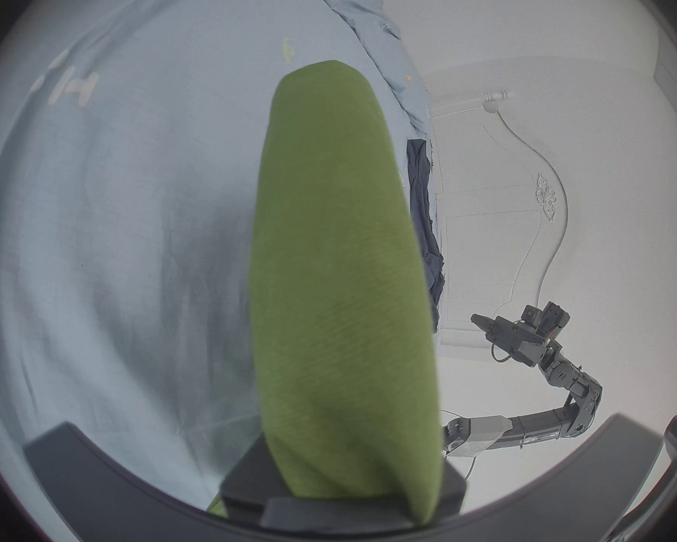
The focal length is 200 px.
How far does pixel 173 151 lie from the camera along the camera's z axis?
90mm

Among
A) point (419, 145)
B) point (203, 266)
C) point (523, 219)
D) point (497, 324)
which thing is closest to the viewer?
point (203, 266)

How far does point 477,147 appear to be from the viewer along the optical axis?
0.807 m

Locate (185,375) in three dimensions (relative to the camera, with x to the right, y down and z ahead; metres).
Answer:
(-0.096, 0.066, 0.098)

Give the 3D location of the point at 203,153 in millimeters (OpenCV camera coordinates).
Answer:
(-92, -78, 106)

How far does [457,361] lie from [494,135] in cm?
116.7

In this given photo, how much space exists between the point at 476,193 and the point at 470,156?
223 millimetres

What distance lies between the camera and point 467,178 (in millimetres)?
838

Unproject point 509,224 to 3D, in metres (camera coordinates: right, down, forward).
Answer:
(0.774, -0.207, 0.712)

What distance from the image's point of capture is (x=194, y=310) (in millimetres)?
108

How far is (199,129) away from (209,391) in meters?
0.179

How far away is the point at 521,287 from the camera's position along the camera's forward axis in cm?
66.5

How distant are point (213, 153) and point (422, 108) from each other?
82.1 centimetres

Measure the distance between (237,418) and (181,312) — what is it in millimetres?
92

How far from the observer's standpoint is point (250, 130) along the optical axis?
0.134 metres

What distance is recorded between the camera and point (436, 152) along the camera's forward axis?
94.5cm

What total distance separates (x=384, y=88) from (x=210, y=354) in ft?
2.225

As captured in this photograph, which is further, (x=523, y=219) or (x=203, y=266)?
(x=523, y=219)

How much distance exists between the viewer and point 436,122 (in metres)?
0.953

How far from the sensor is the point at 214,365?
115 mm

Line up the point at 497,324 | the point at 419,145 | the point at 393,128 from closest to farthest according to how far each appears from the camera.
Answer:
the point at 497,324 < the point at 393,128 < the point at 419,145

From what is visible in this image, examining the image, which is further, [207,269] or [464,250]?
[464,250]

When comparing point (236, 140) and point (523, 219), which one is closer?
point (236, 140)
